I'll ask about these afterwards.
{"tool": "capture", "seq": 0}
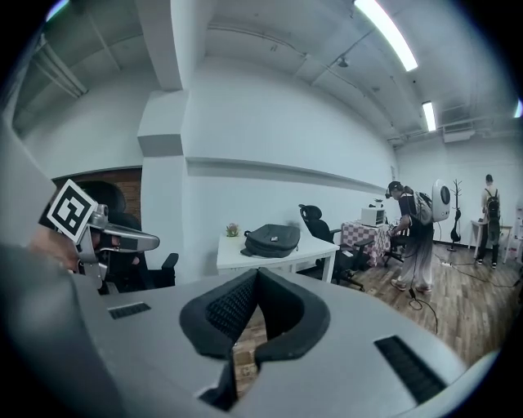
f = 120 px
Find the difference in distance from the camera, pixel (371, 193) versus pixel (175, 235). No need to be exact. around 126 cm
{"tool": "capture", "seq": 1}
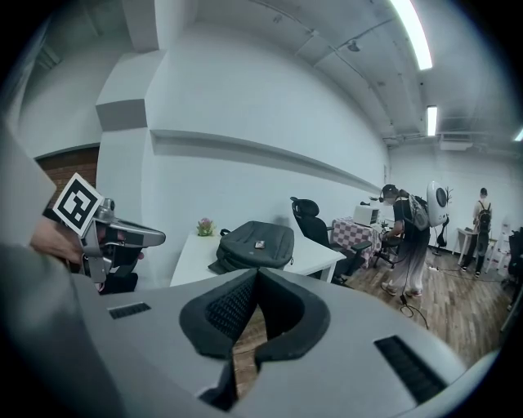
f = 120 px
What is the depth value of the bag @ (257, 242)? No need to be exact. around 60 cm
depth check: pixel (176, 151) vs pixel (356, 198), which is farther pixel (356, 198)
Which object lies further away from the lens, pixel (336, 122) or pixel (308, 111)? pixel (336, 122)
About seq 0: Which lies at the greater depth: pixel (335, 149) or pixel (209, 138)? pixel (335, 149)
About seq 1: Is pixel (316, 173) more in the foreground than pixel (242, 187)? nope
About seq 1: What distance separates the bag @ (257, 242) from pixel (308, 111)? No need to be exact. around 148 cm
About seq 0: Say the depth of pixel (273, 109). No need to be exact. around 124 cm
